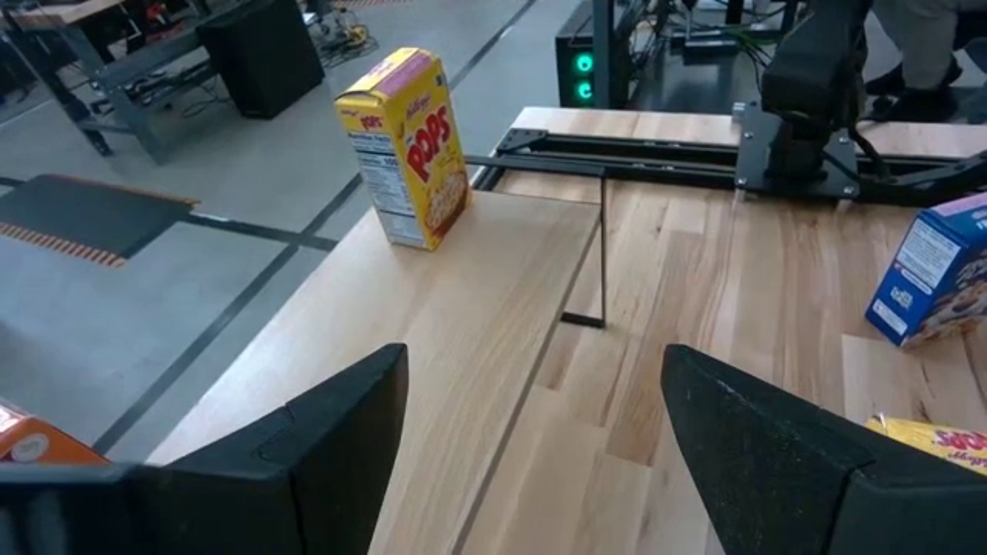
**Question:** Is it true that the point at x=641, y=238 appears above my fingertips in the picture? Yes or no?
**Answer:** Yes

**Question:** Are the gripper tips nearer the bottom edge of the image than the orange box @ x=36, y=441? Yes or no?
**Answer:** No

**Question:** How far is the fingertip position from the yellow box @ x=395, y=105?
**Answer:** 25.2 cm

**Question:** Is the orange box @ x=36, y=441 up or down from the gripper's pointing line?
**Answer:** Down

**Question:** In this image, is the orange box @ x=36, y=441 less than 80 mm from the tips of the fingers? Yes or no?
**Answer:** No

